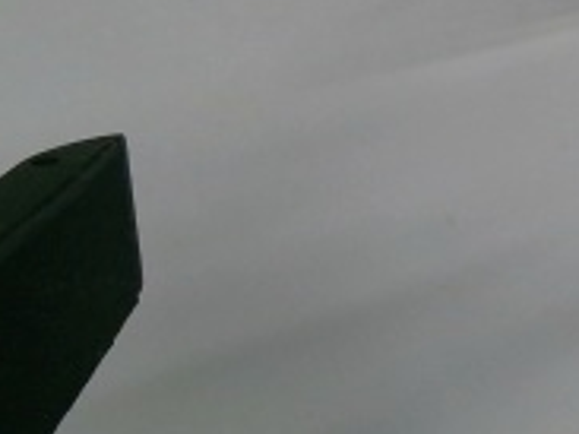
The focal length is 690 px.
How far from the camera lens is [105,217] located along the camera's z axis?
0.090 m

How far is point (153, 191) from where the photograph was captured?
19.3cm

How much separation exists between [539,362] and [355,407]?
5.1 centimetres

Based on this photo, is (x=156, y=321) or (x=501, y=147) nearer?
(x=156, y=321)

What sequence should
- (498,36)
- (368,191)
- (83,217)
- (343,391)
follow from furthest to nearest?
(498,36) > (368,191) > (343,391) > (83,217)

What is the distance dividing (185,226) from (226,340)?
0.106 feet

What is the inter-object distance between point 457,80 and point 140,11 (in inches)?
3.92

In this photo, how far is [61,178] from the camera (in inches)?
3.34

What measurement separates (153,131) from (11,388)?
0.131 meters

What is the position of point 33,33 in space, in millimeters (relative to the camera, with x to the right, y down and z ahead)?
(-73, -53, 209)

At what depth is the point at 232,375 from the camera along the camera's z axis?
0.177 m

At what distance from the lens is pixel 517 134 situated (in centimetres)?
20.6

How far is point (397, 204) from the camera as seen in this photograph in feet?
0.640

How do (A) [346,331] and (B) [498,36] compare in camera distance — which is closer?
(A) [346,331]

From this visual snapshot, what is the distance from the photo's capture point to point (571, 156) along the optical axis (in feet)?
0.669

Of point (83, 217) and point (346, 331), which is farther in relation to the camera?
point (346, 331)

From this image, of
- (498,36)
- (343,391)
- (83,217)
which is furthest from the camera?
(498,36)

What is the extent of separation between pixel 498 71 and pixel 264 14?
7.7 centimetres

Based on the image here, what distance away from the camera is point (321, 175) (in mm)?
197

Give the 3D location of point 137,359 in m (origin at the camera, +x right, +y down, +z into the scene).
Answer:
(-0.035, 0.034, 0.177)

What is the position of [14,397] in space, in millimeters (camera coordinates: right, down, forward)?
(-27, 18, 76)

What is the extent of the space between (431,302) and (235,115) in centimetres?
7.7

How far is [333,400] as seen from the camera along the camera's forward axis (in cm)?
17.5
